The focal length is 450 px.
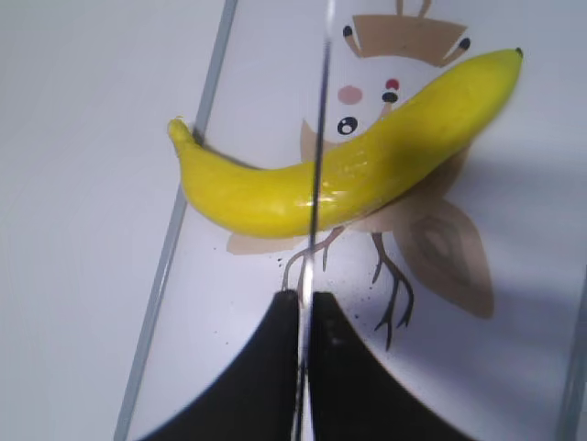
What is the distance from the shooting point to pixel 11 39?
1.035ft

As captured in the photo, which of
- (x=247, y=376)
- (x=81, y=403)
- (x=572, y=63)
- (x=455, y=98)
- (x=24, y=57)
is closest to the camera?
(x=247, y=376)

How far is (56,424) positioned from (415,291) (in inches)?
8.93

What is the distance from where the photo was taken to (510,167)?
225 mm

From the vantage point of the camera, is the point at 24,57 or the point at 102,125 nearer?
the point at 102,125

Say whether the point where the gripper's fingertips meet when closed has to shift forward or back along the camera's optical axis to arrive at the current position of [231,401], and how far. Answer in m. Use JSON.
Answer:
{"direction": "back", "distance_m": 0.049}

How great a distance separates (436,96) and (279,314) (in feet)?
0.48

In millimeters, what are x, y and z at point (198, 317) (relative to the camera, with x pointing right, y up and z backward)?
(-55, -62, -254)

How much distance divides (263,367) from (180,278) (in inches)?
7.41

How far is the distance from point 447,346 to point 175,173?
0.587 ft

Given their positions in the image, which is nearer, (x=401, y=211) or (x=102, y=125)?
(x=401, y=211)

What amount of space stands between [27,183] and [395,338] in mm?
251

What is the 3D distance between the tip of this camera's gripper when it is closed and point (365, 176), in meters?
0.10

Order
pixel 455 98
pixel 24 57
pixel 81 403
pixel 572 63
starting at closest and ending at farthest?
pixel 455 98
pixel 572 63
pixel 81 403
pixel 24 57

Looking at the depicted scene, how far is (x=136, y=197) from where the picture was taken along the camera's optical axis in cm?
27.8

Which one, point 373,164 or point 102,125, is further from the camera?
point 102,125

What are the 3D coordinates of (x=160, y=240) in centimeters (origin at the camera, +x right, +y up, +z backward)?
(-8.1, -2.0, -26.9)

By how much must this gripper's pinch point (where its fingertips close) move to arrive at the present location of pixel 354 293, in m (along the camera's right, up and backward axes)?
(0.028, -0.013, -0.114)

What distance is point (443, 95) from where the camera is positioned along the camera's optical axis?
0.21 meters

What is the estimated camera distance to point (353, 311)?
0.765 feet

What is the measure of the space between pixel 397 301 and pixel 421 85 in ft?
0.38

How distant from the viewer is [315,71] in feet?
0.85

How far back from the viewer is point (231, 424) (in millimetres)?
64

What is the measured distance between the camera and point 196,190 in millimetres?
230

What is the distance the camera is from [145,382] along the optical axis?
256 millimetres

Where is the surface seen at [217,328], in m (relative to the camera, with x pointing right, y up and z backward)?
(-0.043, -0.067, -0.250)

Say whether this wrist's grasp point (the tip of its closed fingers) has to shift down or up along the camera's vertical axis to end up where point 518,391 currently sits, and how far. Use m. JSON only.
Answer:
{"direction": "down", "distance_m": 0.054}
